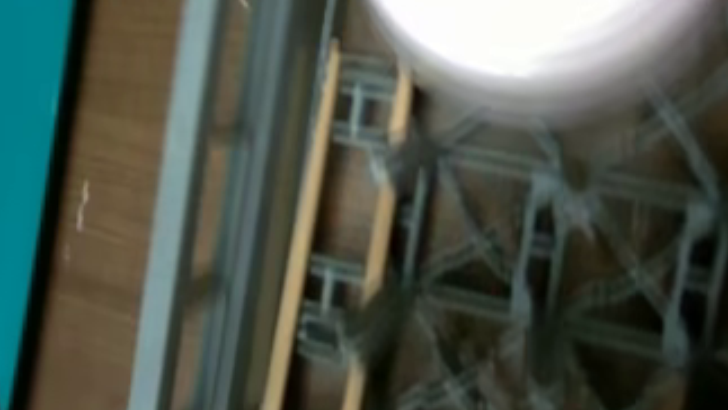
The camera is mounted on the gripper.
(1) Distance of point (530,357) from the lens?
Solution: About 280 mm from the camera.
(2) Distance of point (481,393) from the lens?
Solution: About 290 mm from the camera.
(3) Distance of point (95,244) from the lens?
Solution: About 334 mm from the camera.
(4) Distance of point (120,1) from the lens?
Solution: About 314 mm from the camera.
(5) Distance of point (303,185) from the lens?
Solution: About 280 mm from the camera.
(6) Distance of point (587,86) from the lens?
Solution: About 186 mm from the camera.
